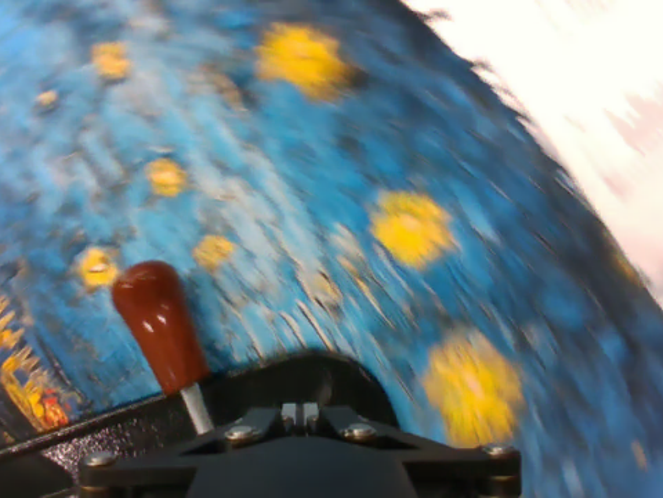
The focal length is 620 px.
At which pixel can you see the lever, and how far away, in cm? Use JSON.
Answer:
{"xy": [162, 328], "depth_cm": 34.8}

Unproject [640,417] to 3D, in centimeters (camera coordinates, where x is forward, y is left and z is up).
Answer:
(38.5, -18.6, -10.1)

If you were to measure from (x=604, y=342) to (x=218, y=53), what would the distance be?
0.971 feet

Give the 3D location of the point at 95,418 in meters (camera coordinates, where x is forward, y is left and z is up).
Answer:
(0.378, 0.143, -0.103)

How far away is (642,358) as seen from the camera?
38.6cm

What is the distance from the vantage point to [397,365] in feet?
1.270

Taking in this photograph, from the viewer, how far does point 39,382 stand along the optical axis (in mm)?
390

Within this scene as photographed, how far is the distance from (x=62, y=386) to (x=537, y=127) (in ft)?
1.100

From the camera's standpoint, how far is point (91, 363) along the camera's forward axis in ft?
1.278

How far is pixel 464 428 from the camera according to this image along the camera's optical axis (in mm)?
386

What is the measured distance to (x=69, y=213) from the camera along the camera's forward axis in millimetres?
390

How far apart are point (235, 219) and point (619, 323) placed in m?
0.243

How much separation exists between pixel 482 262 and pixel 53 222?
270 millimetres

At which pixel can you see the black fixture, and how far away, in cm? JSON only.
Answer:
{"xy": [279, 376], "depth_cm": 37.5}

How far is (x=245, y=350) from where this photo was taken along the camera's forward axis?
38.8 centimetres

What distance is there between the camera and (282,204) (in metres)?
0.389
